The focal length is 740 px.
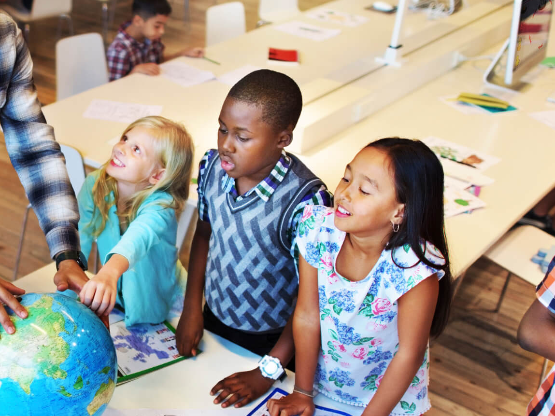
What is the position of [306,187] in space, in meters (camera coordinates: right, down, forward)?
(0.07, -0.05, 1.87)

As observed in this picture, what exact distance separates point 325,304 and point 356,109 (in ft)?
5.38

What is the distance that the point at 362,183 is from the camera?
1.58 meters

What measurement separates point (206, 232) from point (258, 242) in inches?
8.1

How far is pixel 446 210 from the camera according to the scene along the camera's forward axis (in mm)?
2634

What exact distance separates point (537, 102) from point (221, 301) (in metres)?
2.27

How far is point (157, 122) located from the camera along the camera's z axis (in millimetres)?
2137

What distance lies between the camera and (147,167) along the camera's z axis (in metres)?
2.10

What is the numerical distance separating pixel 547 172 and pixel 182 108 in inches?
60.4

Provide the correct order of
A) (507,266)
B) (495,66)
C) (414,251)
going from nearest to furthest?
(414,251), (507,266), (495,66)

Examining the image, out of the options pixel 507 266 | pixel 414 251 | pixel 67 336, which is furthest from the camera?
pixel 507 266

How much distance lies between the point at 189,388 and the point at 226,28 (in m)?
3.01

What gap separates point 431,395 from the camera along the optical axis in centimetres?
280

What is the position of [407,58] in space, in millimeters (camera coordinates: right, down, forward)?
(664, -762, 3747)

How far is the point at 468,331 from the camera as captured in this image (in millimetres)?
3200

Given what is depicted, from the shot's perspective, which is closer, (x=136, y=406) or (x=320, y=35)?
(x=136, y=406)

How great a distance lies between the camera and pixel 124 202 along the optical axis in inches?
83.7

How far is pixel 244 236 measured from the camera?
1.91 meters

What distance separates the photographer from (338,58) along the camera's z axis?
3.86m

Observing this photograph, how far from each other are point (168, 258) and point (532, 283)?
1.34m

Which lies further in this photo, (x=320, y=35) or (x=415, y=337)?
(x=320, y=35)

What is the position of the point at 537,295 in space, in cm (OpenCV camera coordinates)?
(55, 18, 157)

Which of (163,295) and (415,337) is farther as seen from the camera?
(163,295)
